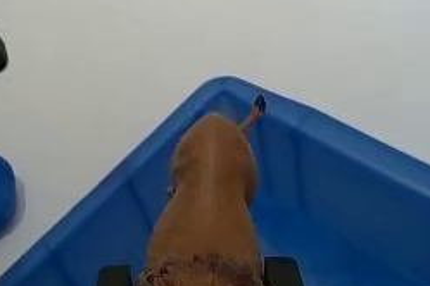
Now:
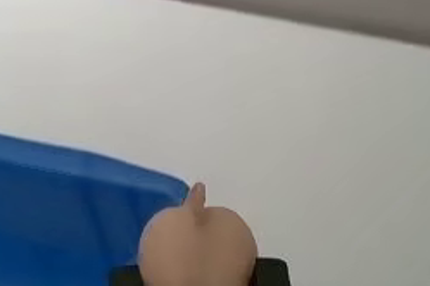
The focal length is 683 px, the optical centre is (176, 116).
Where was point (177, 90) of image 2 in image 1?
out of view
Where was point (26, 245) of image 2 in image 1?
[345, 245]
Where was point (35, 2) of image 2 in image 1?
out of view
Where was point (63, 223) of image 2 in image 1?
[399, 240]
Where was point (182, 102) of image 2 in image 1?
out of view
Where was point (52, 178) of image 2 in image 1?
[411, 198]
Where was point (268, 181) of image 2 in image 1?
out of view
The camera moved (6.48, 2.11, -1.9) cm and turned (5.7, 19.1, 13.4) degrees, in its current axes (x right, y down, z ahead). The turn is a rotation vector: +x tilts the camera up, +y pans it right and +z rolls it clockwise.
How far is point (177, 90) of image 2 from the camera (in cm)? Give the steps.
In image 1: out of view, so can't triangulate
Estimated depth ≈ 42.9 cm
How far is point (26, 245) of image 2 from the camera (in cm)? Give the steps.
In image 1: (345, 245)
Lens distortion: small
Corrected for the turn = (345, 245) rotated by (-5.7, -19.1, -13.4) degrees = (150, 295)
Shift in x = 150 − 26 = 124 px
Pixels from centre = 150 − 176 = -26 px
Depth = (focal length × move right − pixels from centre × move ahead) ÷ shift = (683 × 6.48 − (-26) × (-1.9)) ÷ 124 = (4425.84 − 49.4) ÷ 124 = 4376.44 ÷ 124 = 35.3 cm
